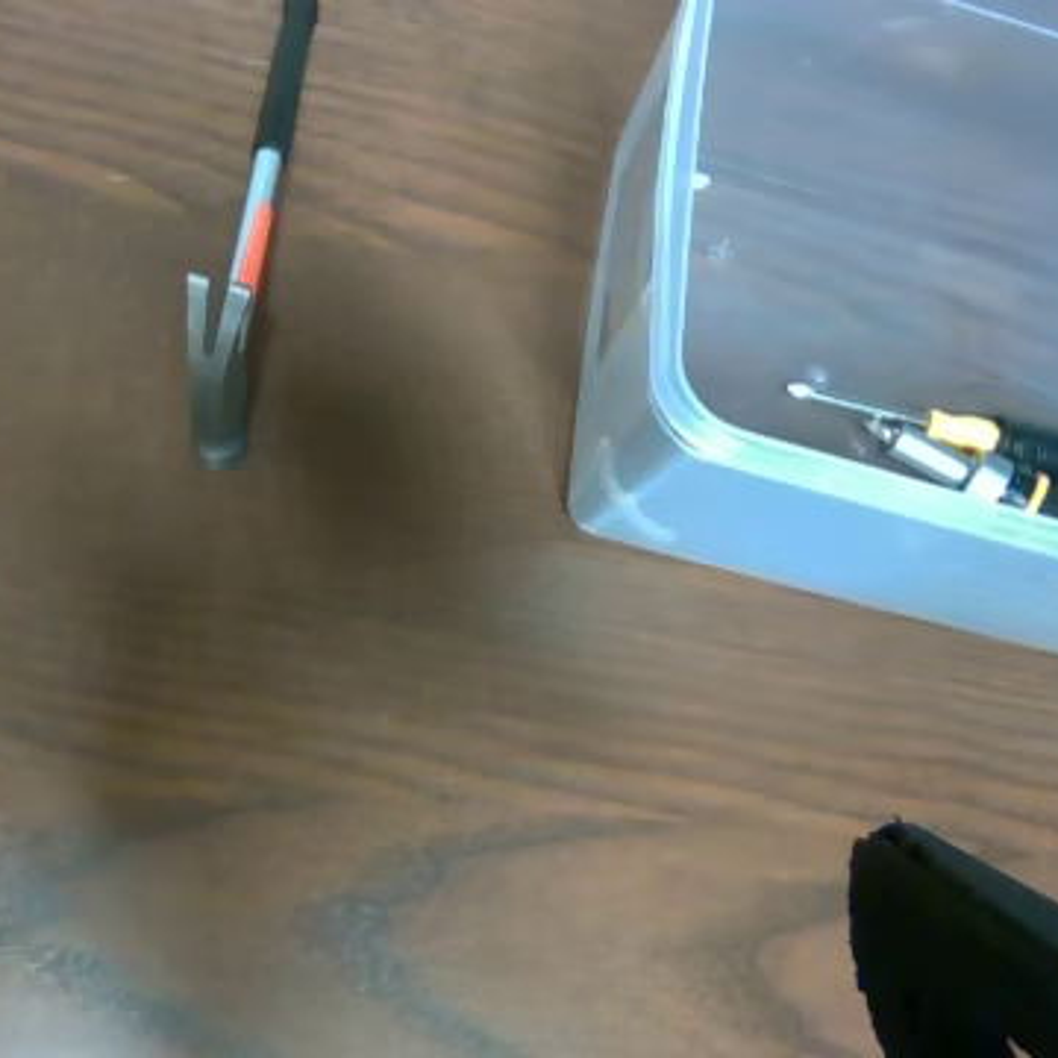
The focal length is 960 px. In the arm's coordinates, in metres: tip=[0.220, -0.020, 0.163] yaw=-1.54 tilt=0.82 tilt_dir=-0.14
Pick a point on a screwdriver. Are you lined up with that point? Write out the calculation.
Screwdriver: at (1021, 474)
Where the gripper would land, going straight down: (271, 868)
Gap right in the image ≈ 0.246 m
Gap up in the image ≈ 0.128 m
Image right, in the arm's axes = (cos(yaw), sin(yaw)) = (cos(-1.54), sin(-1.54)) = (0.031, -1.000)
Image up, in the arm's axes = (-sin(yaw), cos(yaw)) = (1.000, 0.031)
Move = gap right × image right + gap up × image up = 0.246 × (0.031, -1.000) + 0.128 × (1.000, 0.031) = (0.136, -0.242) m
Goal = tip + move = (0.220, -0.020) + (0.136, -0.242) = (0.356, -0.262) m
Distance to move = √(0.136² + (-0.242)²) = 0.278 m
Lined up (within 0.02 m)? 0.278 ≥ 0.02, so no
